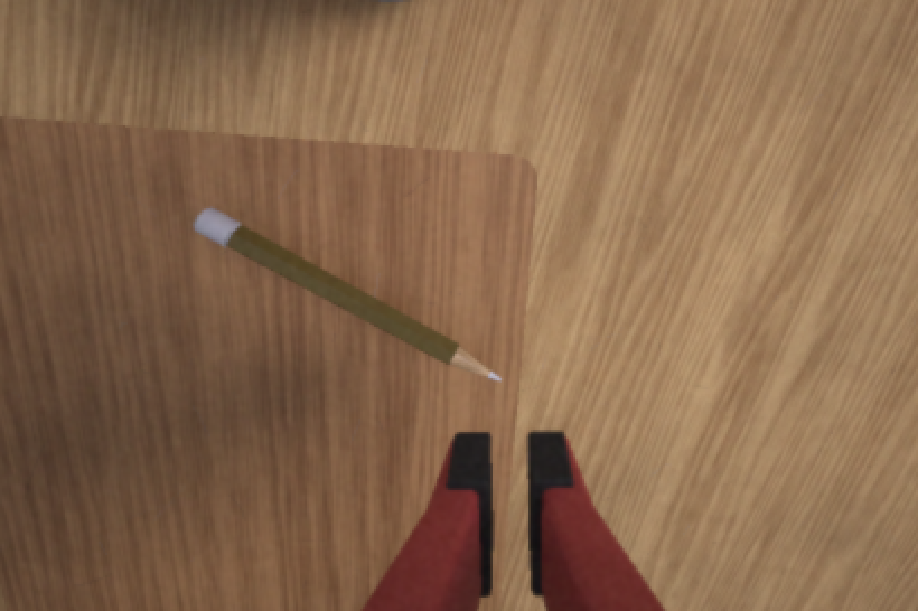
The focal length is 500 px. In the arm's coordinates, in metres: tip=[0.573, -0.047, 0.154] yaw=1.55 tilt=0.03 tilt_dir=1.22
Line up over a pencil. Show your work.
Pencil: pixel (334, 289)
Spot straight below the gripper: (500, 300)
Offset right in the picture ≈ -0.061 m
Offset up in the picture ≈ 0.009 m
Picture right, in the arm's axes = (cos(yaw), sin(yaw)) = (cos(1.55), sin(1.55)) = (0.021, 1.000)
Picture up, in the arm's axes = (-sin(yaw), cos(yaw)) = (-1.000, 0.021)
Move = offset right * picture right + offset up * picture up = -0.061 * (0.021, 1.000) + 0.009 * (-1.000, 0.021) = (-0.010, -0.061) m
Target = tip + move = (0.573, -0.047) + (-0.010, -0.061) = (0.563, -0.108) m
Distance to move = sqrt((-0.010)^2 + (-0.061)^2) = 0.062 m
Lined up before the move (within 0.02 m)? 0.062 >= 0.02, so no
